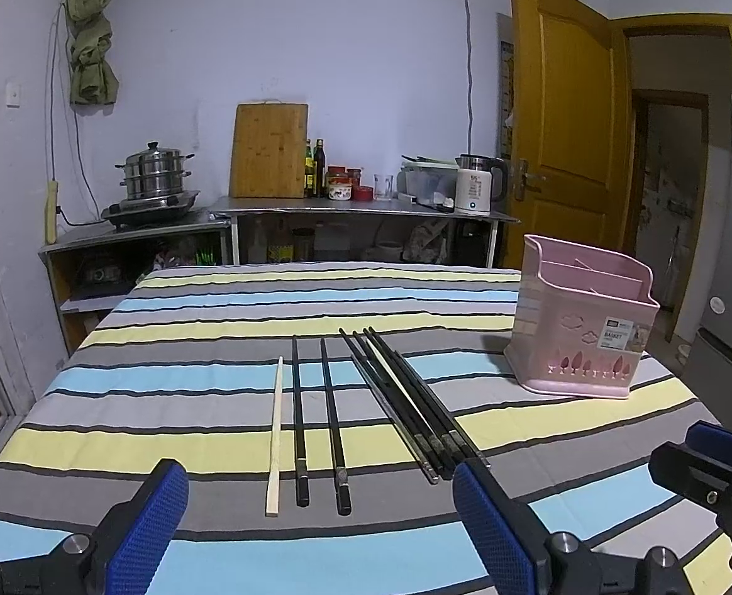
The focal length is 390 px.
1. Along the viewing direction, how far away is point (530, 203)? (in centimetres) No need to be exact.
160 centimetres, roughly.
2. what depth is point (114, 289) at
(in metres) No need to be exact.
It's 1.26 metres away.
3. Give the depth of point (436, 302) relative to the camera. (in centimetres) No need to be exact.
Around 56 centimetres.
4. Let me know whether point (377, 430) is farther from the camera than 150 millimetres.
yes
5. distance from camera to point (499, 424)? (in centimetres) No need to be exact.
30 centimetres from the camera.
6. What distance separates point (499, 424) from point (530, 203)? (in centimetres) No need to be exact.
My estimate is 154 centimetres.
